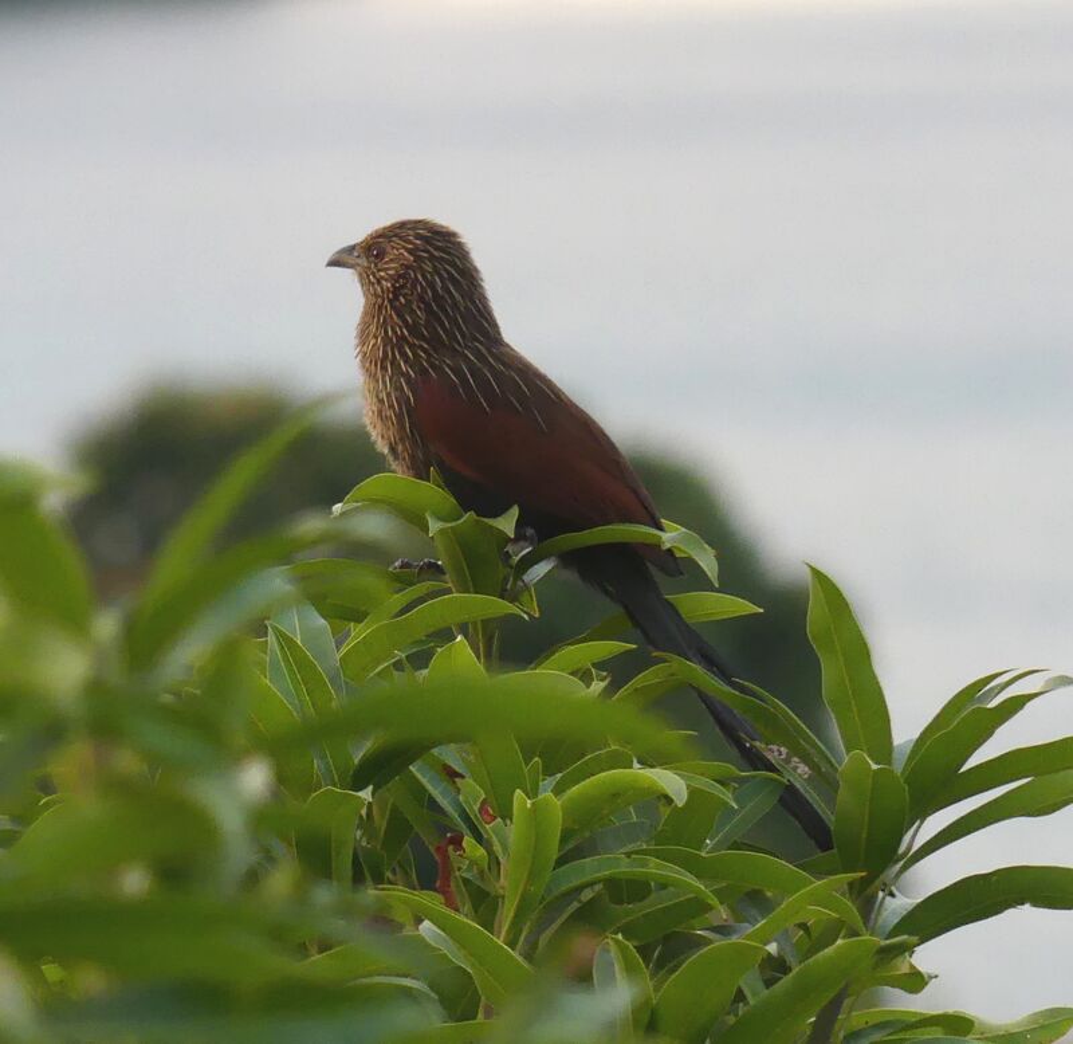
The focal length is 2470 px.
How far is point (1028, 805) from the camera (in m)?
0.770
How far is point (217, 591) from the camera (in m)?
0.545
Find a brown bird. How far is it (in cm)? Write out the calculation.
Position in the image: (515, 440)
Endpoints: (354, 247), (826, 848)
Span in the image = sqrt((826 - 354)**2 + (848 - 247)**2) = 764 px
Physical span ~ 36.0 cm
Distance = focal length * physical span / span in the image = 2470 * 36.0 / 764 = 116.4 cm
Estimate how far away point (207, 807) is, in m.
0.530
